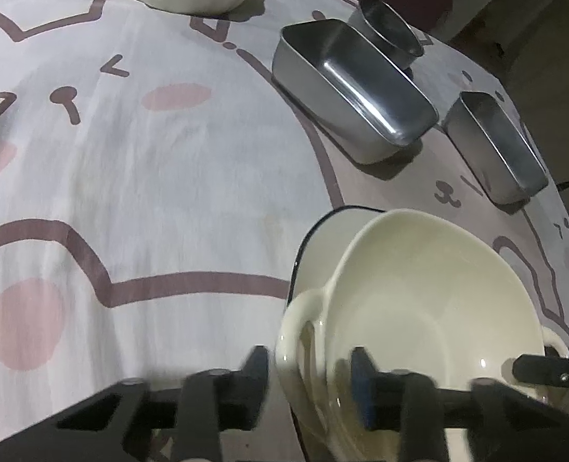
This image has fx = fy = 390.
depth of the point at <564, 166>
199.2 cm.
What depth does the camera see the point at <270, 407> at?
18.6 cm.
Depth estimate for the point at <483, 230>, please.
34.5 cm.
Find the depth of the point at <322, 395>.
13.1 cm.
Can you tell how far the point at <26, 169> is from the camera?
18.6 cm.
